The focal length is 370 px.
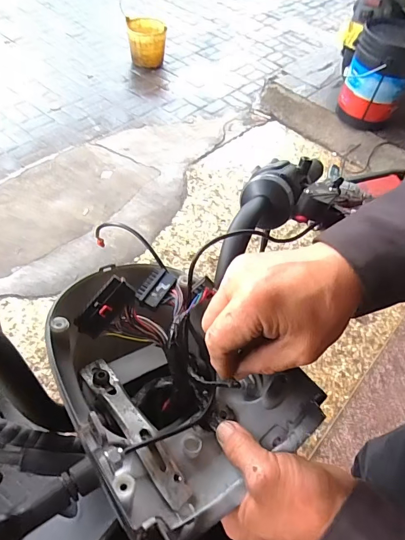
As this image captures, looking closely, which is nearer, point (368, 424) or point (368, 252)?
point (368, 252)

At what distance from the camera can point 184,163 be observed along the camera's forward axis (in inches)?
78.66

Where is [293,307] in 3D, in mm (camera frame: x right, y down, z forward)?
(56, 23, 225)

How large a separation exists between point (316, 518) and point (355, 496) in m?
0.034

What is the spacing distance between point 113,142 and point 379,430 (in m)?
1.997

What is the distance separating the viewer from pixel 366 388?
51.56 inches

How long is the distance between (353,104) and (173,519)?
97.42 inches

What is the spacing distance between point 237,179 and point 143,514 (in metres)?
1.848

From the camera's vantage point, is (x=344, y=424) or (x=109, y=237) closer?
(x=344, y=424)

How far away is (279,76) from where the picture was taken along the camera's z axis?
260.1cm

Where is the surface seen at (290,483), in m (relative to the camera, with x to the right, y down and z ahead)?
(0.057, 0.138, 0.238)

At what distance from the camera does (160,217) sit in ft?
5.678

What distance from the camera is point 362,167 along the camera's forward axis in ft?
7.118

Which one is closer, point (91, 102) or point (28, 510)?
point (28, 510)

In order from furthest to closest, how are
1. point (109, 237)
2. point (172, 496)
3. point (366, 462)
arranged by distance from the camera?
point (109, 237) > point (366, 462) > point (172, 496)

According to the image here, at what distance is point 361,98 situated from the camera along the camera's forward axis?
2.178 metres

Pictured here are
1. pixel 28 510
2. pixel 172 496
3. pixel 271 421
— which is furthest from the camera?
pixel 271 421

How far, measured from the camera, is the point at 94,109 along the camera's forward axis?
256.7 centimetres

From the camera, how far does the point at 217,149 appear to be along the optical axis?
2112 mm

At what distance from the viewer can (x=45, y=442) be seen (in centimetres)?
27.1

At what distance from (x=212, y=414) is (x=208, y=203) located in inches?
62.27

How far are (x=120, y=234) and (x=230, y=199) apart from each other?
23.50 inches

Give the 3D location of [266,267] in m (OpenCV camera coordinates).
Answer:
(0.041, -0.002, 0.240)
